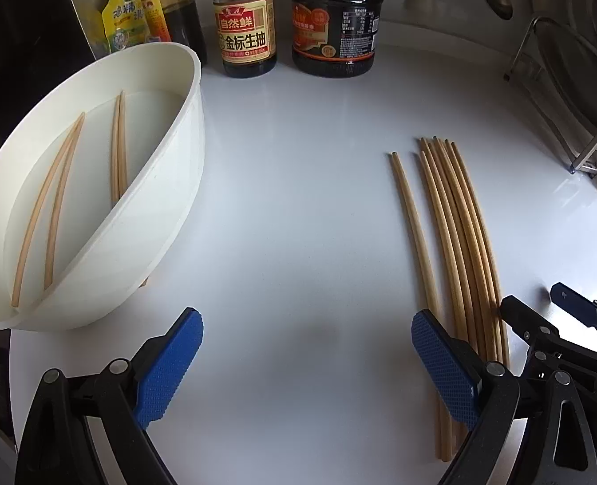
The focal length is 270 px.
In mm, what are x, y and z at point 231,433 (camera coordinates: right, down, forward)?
(-41, 114, 130)

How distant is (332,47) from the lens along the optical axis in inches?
9.13

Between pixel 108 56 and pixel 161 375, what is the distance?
0.32 metres

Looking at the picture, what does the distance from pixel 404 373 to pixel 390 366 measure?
0.034ft

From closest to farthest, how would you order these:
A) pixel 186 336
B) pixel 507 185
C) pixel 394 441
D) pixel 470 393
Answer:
pixel 470 393 < pixel 186 336 < pixel 394 441 < pixel 507 185

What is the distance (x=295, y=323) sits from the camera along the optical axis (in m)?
0.16

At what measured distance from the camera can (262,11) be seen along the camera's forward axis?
7.91 inches

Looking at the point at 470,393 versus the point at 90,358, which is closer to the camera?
the point at 470,393

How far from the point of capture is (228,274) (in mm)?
174

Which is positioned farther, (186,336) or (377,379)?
(377,379)

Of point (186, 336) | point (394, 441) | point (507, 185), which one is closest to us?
point (186, 336)

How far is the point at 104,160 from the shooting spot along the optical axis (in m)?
0.19

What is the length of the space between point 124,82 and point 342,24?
9.80 inches

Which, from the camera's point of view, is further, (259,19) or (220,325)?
(259,19)

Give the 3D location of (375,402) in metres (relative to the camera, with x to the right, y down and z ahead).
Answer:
(0.045, 0.096, 0.137)

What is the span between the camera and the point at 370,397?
139mm

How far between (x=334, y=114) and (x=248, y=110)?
8.5 cm

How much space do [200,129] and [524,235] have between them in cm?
27.7

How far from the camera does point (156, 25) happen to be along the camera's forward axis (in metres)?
0.21

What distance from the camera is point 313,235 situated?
0.18 metres

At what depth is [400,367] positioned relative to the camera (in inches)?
5.75

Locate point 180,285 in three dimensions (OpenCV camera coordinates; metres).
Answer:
(-0.080, 0.029, 0.171)

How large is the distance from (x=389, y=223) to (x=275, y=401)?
141 millimetres
